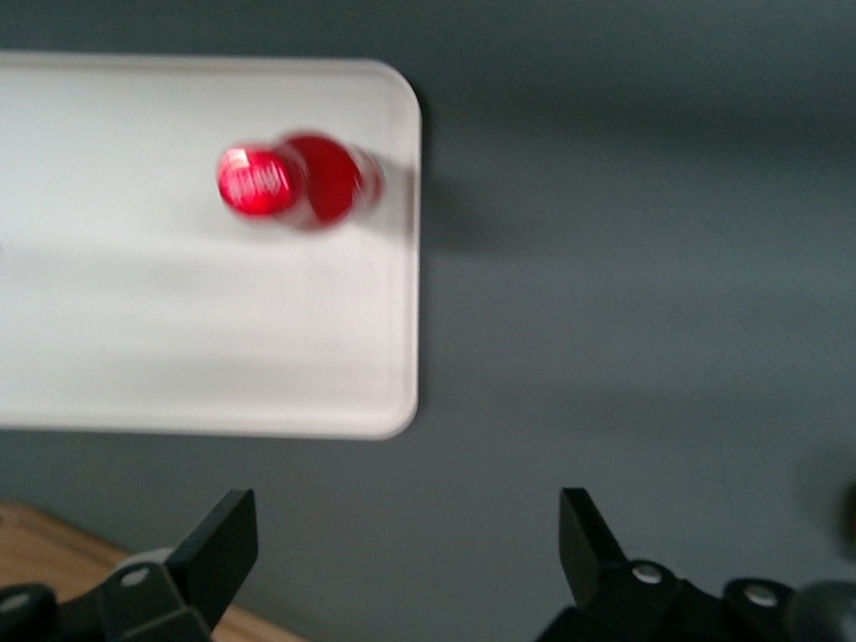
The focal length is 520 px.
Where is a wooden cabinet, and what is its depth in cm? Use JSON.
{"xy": [52, 547], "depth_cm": 41.6}
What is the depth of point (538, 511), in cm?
42.9
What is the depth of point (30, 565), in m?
0.396
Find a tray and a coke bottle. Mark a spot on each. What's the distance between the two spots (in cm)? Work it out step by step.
Tray: at (269, 363), depth ≈ 39.4 cm
Coke bottle: at (288, 185), depth ≈ 19.9 cm
Difference across the image ≈ 11.0 cm
Depth difference = 39.4 − 19.9 = 19.5 cm
Distance = √(difference across the image² + depth difference²) = √(11.0² + 19.5²) = 22.4 cm
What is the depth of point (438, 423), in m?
0.409
